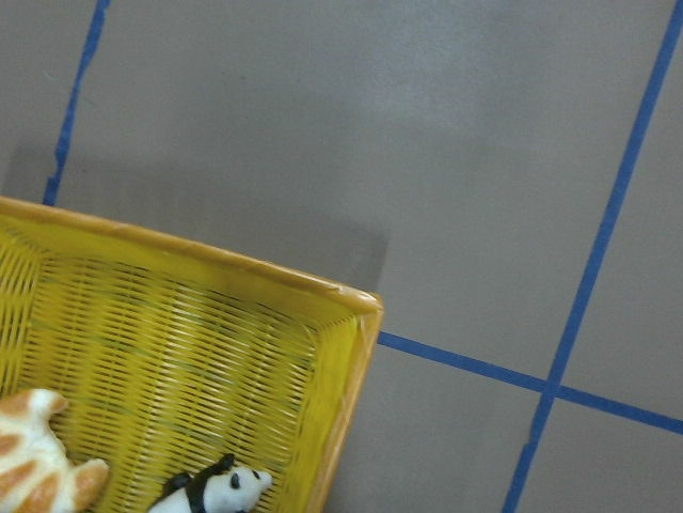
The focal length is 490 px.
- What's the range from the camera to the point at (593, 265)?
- 35.9 centimetres
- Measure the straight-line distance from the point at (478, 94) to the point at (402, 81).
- 5.5 centimetres
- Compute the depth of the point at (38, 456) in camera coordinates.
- 33.9 centimetres
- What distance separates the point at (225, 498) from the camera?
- 31.6 centimetres
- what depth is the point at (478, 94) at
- 35.6 centimetres
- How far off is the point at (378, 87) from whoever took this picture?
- 35.8 centimetres
